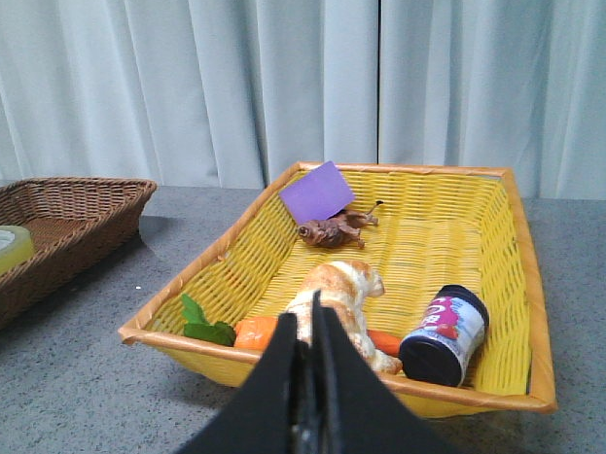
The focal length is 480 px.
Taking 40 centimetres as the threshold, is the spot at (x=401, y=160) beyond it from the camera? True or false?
True
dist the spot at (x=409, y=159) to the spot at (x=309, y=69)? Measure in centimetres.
About 20.9 centimetres, straight-line.
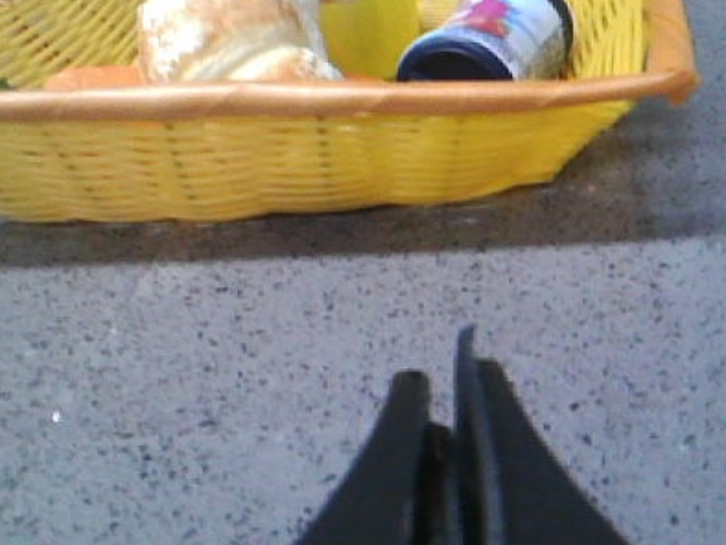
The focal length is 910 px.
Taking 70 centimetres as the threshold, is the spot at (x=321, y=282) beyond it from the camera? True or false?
False
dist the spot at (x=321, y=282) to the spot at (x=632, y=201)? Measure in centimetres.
About 10.9 centimetres, straight-line.
